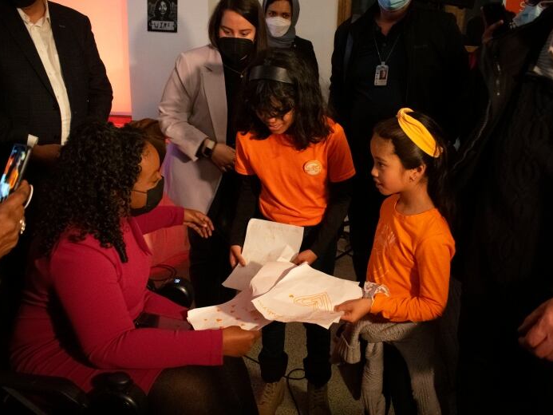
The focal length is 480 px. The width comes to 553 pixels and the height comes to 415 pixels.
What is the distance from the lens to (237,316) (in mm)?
1555

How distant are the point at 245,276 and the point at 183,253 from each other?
6.71 ft

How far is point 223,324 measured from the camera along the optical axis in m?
1.53

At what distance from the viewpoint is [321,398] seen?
83.3 inches

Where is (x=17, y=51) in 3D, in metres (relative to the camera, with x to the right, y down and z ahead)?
(-1.12, -0.67, 2.09)

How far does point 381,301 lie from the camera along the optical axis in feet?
4.77

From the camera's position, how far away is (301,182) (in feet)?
6.27

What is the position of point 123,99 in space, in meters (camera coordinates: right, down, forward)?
(-1.39, -0.99, 4.41)

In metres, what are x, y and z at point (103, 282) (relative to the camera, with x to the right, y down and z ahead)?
(-0.47, 0.20, 1.30)

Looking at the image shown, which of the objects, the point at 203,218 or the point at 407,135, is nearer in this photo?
the point at 407,135

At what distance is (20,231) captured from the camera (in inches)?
51.2

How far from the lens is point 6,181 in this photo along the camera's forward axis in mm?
1374

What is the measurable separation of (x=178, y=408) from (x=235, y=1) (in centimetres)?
162

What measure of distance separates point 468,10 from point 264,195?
2.99 m

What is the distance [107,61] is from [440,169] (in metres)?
3.70

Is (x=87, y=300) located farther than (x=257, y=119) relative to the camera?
No

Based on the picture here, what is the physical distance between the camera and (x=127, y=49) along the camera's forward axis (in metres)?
4.30

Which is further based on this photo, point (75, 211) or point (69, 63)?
point (69, 63)

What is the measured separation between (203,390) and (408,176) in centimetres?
90

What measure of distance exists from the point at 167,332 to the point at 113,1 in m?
3.71

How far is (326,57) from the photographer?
4.25 meters

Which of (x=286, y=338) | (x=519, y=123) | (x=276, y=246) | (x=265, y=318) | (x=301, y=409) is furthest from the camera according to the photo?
(x=286, y=338)

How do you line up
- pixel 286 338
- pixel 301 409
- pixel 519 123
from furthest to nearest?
pixel 286 338 > pixel 301 409 > pixel 519 123
